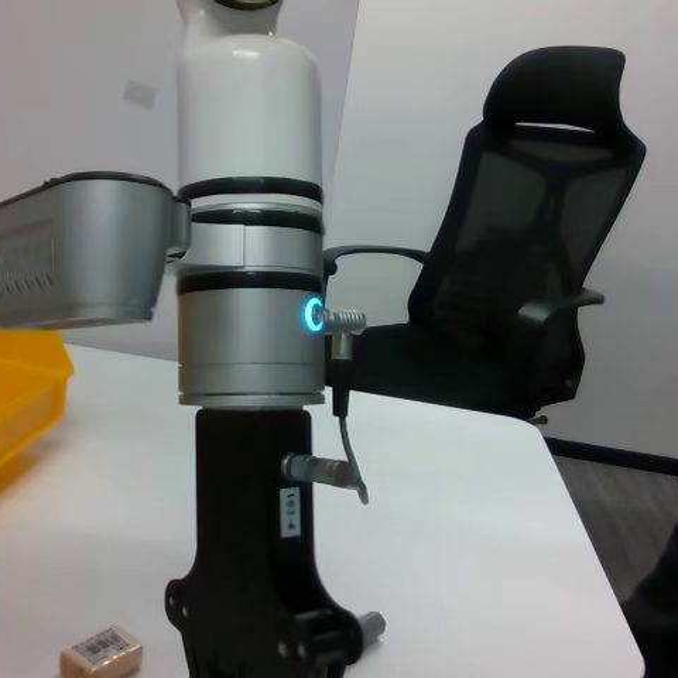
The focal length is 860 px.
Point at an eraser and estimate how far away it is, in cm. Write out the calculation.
Position in the image: (100, 651)
Endpoints: (62, 651), (141, 651)
Size in pixels = 141 − 62 = 79 px
Real size ≈ 3.6 cm
Depth = focal length × real size / size in pixels = 860 × 3.6 / 79 = 39.2 cm
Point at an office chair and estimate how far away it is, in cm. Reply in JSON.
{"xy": [514, 254], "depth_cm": 224.2}
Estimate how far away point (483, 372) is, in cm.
205.6
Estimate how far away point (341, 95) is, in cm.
83.7
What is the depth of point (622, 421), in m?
2.77
